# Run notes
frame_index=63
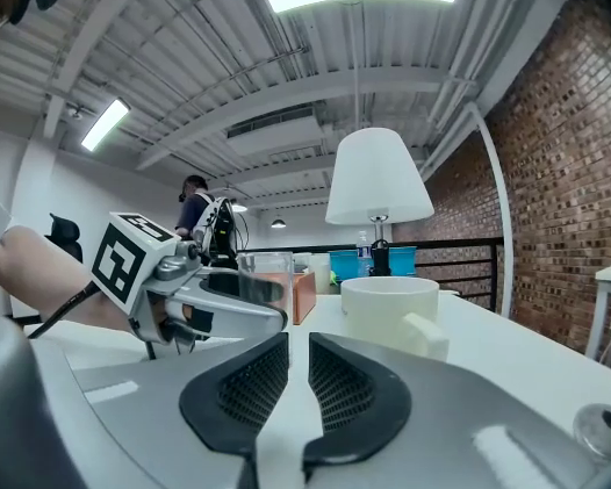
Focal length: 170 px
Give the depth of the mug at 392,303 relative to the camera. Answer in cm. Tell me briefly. Depth: 11.6 cm.
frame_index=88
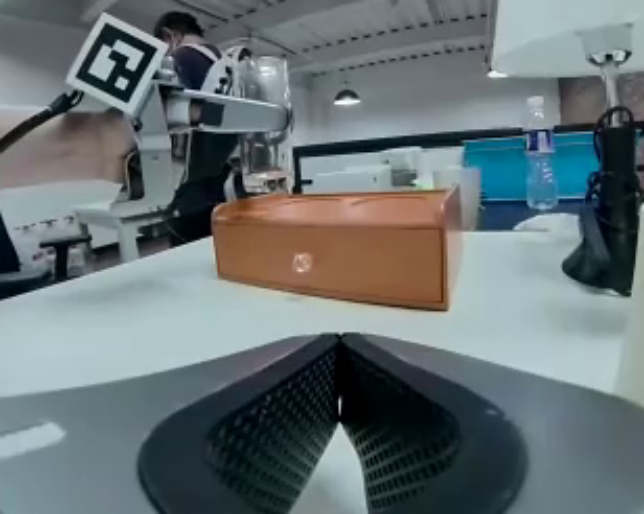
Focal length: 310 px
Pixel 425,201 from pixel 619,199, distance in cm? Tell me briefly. About 18.1 cm apart.
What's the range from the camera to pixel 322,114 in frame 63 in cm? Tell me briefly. About 228.6 cm from the camera.
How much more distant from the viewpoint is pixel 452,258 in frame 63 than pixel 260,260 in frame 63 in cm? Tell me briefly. 227.0 cm.
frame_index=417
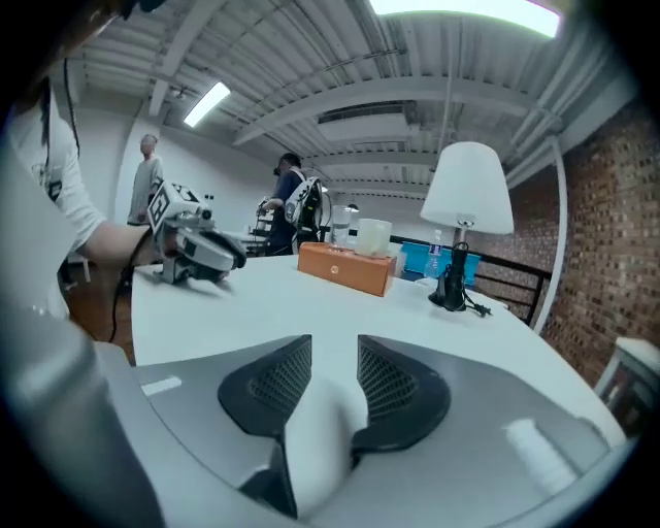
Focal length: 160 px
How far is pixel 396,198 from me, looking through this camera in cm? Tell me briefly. About 433.3 cm from the camera.
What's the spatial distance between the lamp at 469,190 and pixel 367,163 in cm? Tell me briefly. Somewhere around 374.0 cm.
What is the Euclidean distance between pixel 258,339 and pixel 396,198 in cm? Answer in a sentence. The distance is about 504.9 cm.
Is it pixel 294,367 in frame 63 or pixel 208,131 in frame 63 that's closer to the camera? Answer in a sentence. Pixel 294,367 in frame 63 is closer to the camera.
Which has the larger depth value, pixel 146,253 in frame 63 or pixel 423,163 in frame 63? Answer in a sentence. Pixel 423,163 in frame 63 lies farther out.
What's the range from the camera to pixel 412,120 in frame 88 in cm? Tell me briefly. Somewhere near 418.9 cm.
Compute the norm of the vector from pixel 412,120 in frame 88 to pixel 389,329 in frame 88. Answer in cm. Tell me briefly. Approximately 462.9 cm.
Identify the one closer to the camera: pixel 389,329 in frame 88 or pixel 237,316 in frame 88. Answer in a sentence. That's pixel 389,329 in frame 88.
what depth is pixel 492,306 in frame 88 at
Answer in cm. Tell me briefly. Roughly 23.4 cm from the viewpoint.
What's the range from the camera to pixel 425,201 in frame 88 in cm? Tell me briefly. Maybe 29.5 cm.
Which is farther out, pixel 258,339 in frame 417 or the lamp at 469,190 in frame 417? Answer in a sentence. The lamp at 469,190 in frame 417 is the more distant one.
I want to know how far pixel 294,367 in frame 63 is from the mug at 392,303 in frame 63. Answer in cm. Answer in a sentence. It comes to 13.7 cm.
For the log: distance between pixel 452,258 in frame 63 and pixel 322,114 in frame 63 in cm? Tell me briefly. About 305.4 cm apart.
